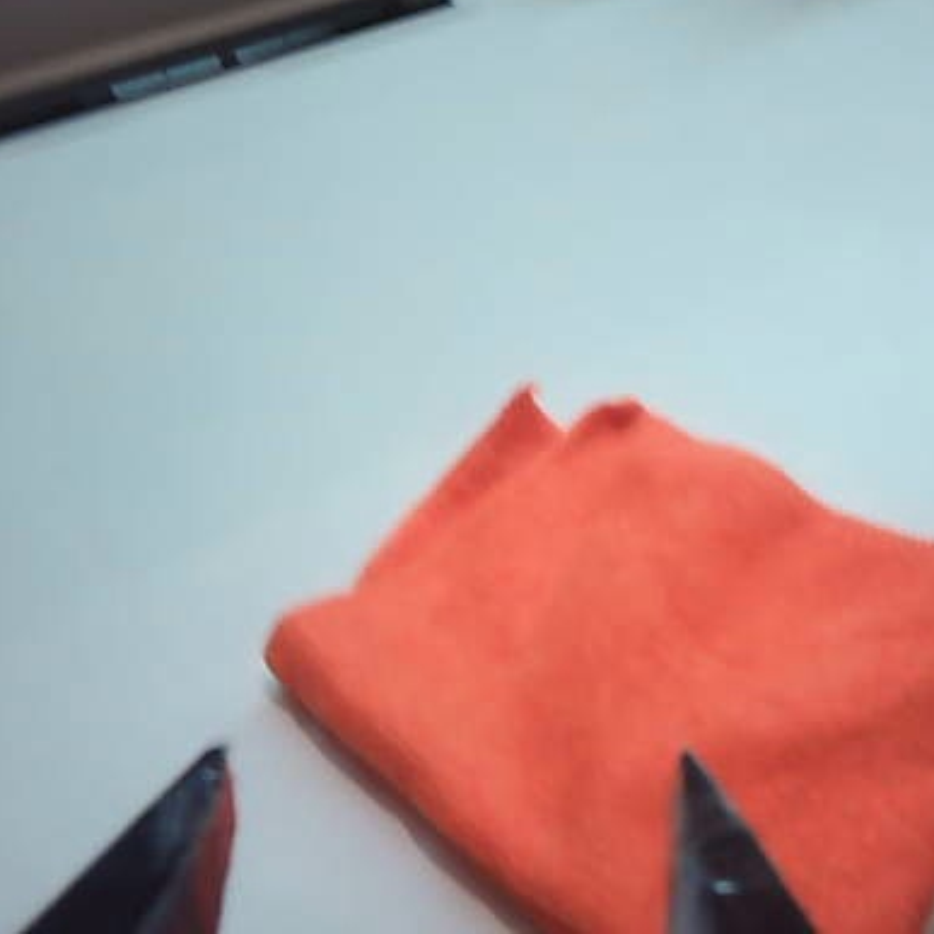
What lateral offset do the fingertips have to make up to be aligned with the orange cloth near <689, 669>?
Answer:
4.5 cm right.
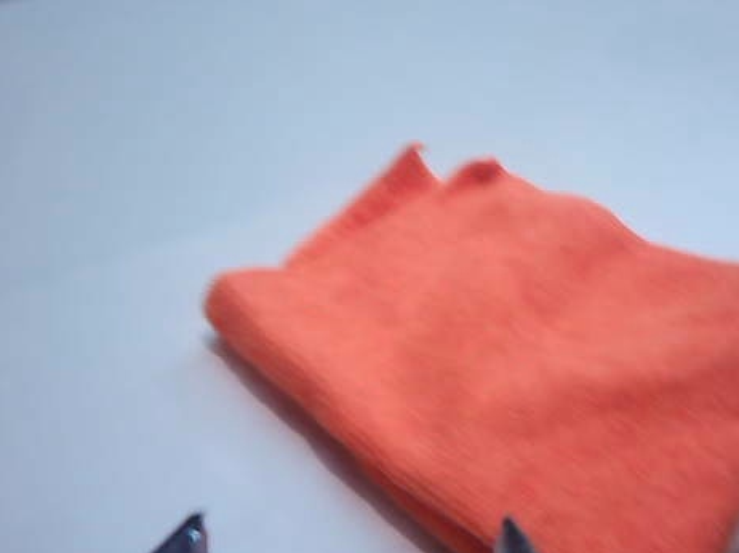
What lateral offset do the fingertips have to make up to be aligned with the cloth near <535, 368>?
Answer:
4.6 cm right.
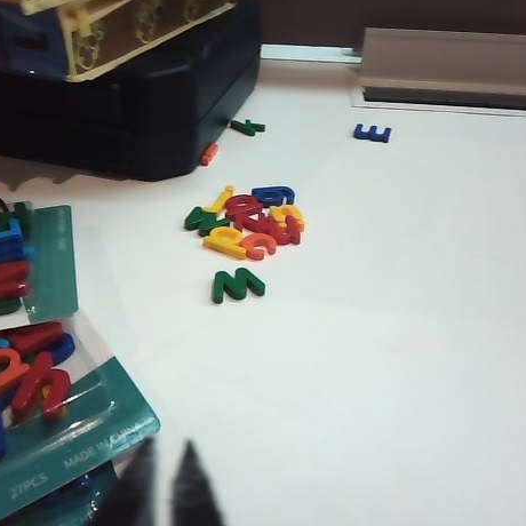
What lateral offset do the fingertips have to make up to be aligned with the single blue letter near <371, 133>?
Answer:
14.9 cm right.
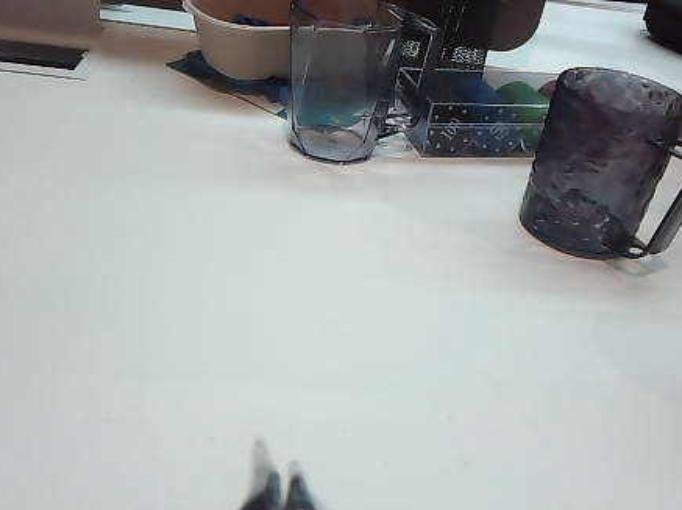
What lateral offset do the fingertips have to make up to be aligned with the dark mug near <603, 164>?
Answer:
14.7 cm right.
